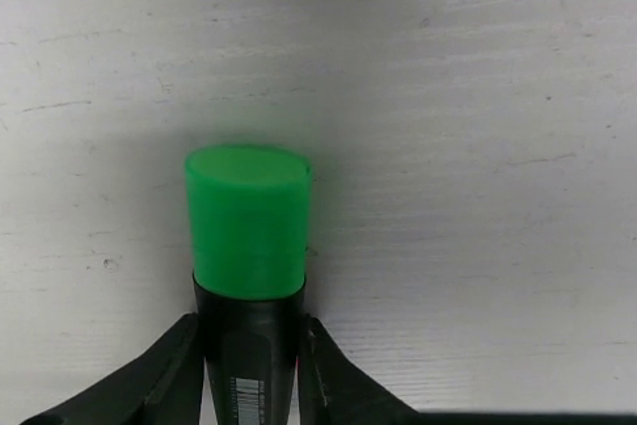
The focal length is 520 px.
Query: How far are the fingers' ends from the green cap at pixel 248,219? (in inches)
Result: 2.0 inches
